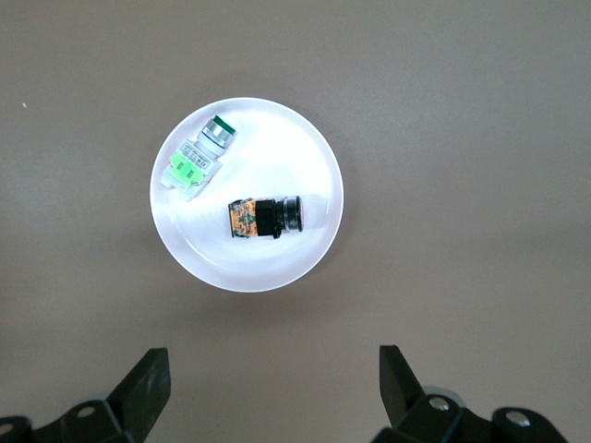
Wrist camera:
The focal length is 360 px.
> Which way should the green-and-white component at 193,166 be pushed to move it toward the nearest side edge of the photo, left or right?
left
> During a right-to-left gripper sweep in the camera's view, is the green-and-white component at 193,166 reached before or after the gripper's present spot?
after
